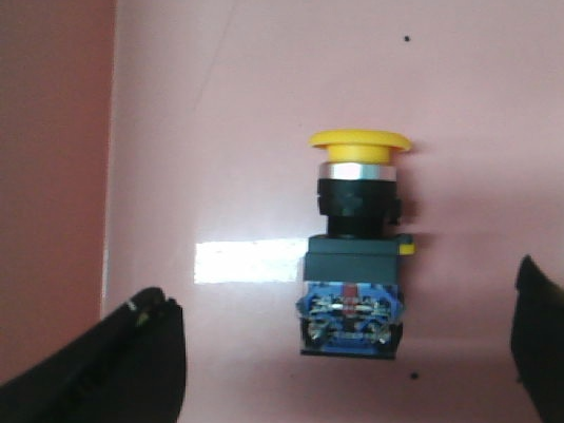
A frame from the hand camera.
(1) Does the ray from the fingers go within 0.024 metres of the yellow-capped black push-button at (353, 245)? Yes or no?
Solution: Yes
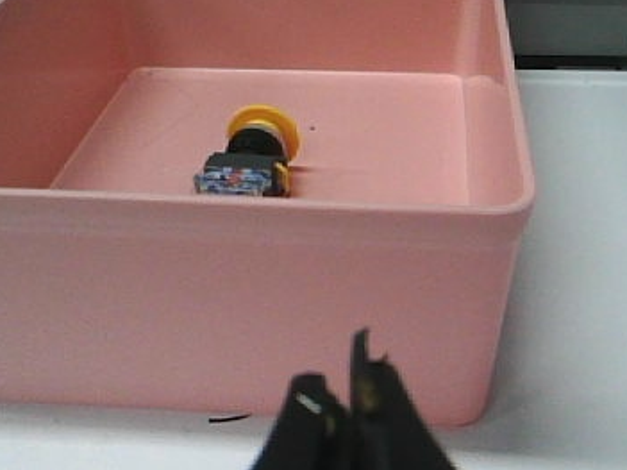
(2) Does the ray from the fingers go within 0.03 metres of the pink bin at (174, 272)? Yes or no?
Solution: No
